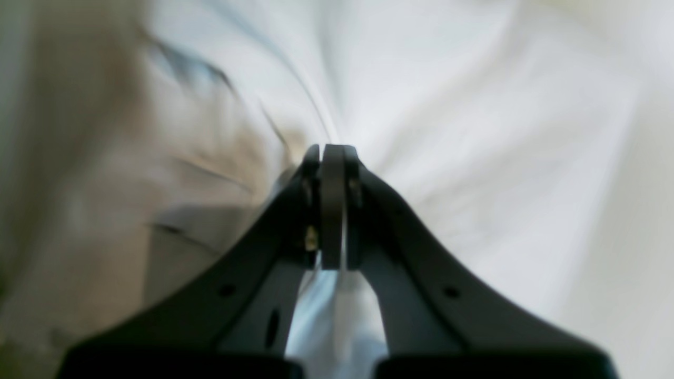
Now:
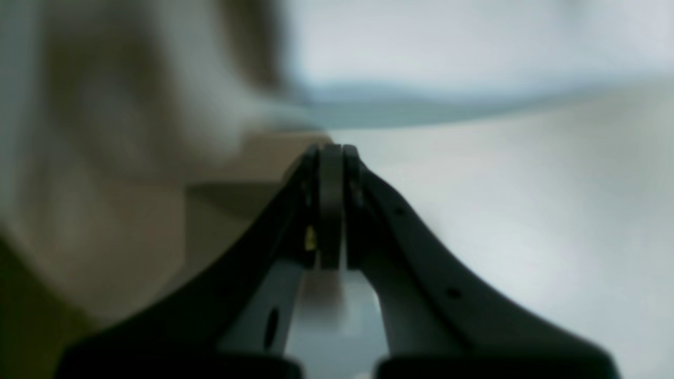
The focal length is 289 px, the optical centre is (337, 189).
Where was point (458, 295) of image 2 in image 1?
on the gripper
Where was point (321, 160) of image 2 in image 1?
on the gripper
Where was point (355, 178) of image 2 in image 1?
on the gripper
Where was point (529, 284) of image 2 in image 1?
out of view
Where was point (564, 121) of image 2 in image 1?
out of view
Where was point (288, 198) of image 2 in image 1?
on the gripper
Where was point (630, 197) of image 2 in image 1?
out of view
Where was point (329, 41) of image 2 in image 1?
out of view
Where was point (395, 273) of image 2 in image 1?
on the gripper
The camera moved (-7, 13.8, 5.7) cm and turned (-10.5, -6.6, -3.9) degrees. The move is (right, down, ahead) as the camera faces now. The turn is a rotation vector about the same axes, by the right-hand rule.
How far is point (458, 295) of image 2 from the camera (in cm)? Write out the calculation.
Same point in image 1: it moves with the camera, so can't triangulate
Estimated depth ≈ 5.7 cm
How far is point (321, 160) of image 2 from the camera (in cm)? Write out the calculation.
Same point in image 1: it moves with the camera, so can't triangulate
Estimated depth ≈ 10.0 cm
